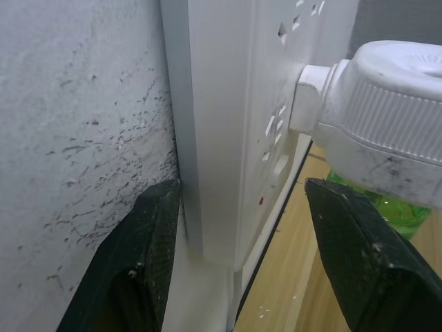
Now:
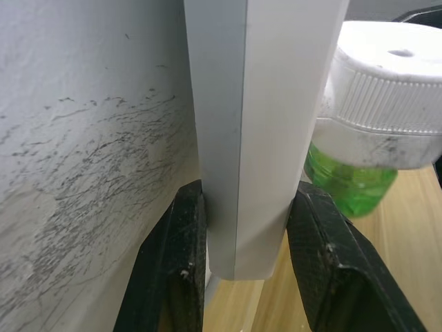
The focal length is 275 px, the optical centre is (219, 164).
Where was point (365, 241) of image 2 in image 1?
on the gripper
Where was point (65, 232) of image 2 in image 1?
moved
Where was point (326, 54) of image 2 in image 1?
moved
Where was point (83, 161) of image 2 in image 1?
moved
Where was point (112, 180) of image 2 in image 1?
moved
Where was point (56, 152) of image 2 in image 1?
moved
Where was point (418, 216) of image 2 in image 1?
out of view
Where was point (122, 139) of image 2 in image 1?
moved
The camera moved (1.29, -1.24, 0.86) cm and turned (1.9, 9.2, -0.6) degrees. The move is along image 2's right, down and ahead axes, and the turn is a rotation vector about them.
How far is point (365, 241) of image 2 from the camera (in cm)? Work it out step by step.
Match in image 1: it moves with the camera, so can't triangulate
Depth ~ 6.4 cm
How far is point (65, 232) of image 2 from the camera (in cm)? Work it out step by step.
Match in image 1: it moved, so can't triangulate
Depth ~ 8.0 cm
